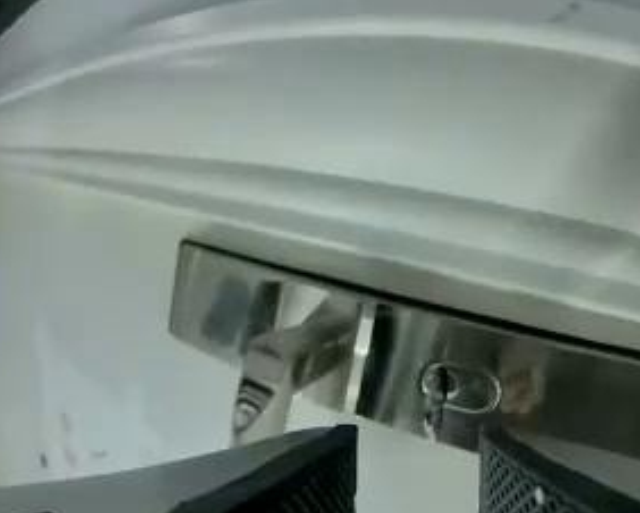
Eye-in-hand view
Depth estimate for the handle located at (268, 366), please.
I'd estimate 0.145 metres.

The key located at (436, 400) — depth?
Somewhere near 0.155 metres.

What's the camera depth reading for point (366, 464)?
That's 0.179 metres.

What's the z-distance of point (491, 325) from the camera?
0.143 metres from the camera.

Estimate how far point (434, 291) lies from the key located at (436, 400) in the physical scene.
Somewhere around 0.055 metres.

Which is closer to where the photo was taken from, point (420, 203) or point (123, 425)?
That's point (420, 203).

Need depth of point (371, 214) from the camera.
0.153 metres or so.

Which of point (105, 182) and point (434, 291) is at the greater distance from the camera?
The farther one is point (105, 182).

